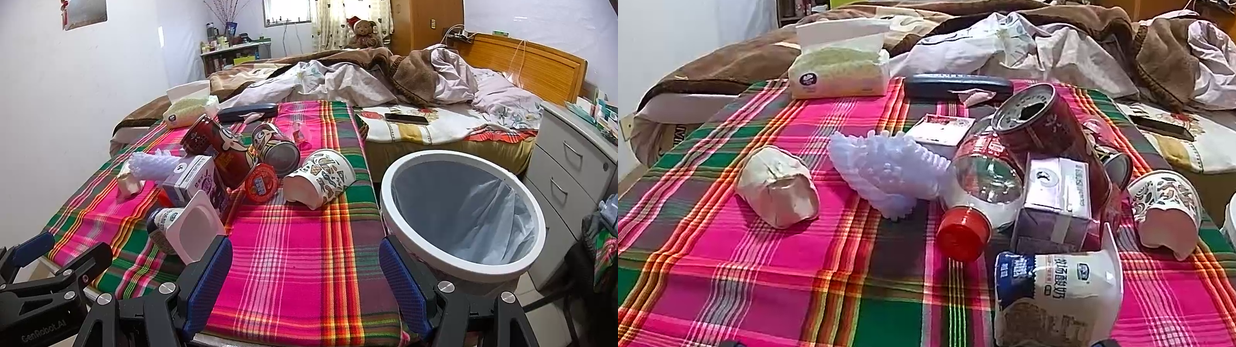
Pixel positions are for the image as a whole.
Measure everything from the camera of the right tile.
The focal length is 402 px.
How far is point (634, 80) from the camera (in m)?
1.197
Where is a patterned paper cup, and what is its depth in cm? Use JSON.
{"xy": [1167, 207], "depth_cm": 24.7}
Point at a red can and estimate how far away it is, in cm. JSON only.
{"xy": [1044, 125], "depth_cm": 21.4}
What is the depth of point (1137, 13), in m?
1.671
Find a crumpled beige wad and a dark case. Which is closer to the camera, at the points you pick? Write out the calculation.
Crumpled beige wad: pixel (778, 187), depth ≈ 27.5 cm
Dark case: pixel (959, 87), depth ≈ 49.8 cm
Compare the depths: 27.5 < 49.8
Closer to the camera: crumpled beige wad
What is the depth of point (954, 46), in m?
0.744
